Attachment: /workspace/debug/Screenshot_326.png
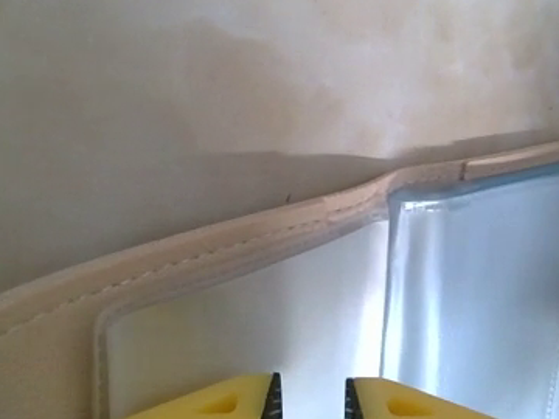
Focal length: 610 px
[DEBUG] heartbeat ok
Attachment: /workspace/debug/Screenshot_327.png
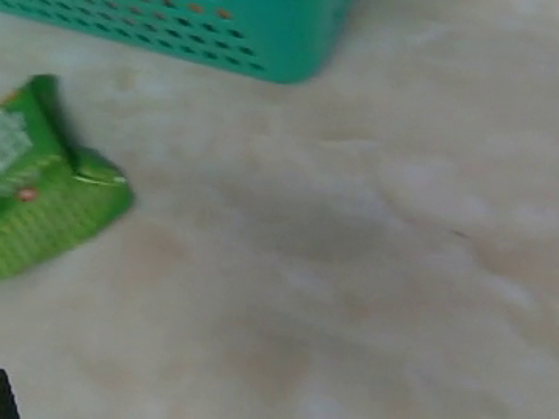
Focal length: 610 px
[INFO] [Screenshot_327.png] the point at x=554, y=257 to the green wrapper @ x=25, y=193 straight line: 19.8 centimeters
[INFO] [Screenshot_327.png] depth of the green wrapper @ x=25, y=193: 24.0 centimeters
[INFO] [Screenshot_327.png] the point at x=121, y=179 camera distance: 24.9 centimeters
